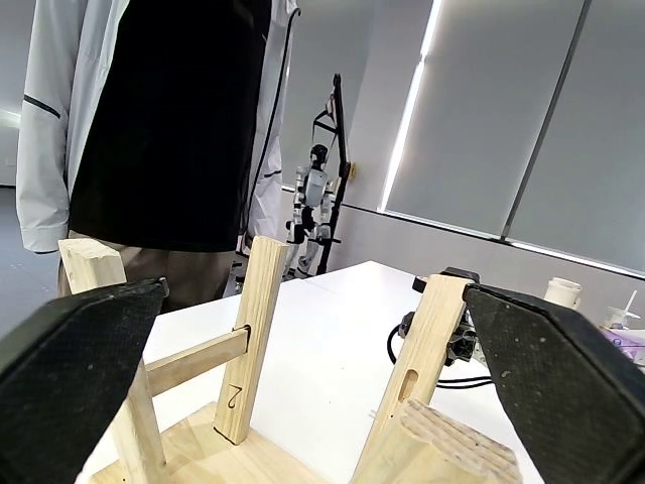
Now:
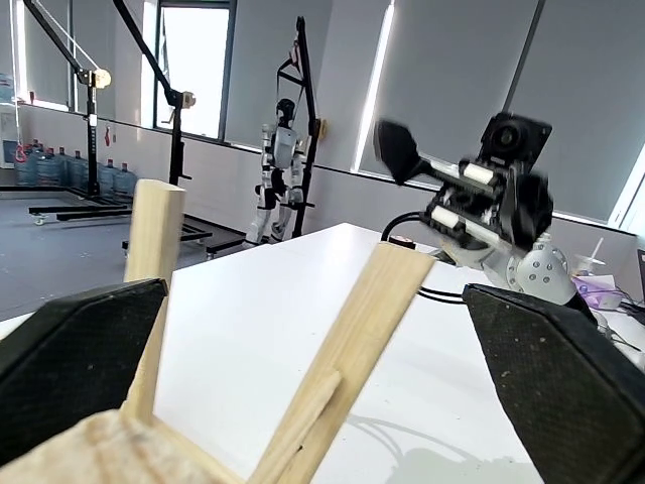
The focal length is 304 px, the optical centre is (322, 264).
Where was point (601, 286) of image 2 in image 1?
[635, 341]
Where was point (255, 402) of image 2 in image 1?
[287, 429]
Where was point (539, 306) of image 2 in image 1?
on the gripper
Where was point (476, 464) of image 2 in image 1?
out of view
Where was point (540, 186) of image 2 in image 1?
moved
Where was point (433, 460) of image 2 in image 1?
out of view
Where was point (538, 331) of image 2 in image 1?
on the gripper
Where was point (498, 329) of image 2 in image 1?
on the gripper
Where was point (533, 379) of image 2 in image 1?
on the gripper
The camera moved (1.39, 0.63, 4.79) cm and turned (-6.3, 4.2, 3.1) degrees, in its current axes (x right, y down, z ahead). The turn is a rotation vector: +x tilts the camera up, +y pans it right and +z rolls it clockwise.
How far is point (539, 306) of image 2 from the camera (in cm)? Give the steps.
Same point in image 1: it moves with the camera, so can't triangulate
Depth ≈ 7.0 cm
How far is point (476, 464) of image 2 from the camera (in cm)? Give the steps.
Same point in image 1: out of view, so can't triangulate
Depth ≈ 33.8 cm
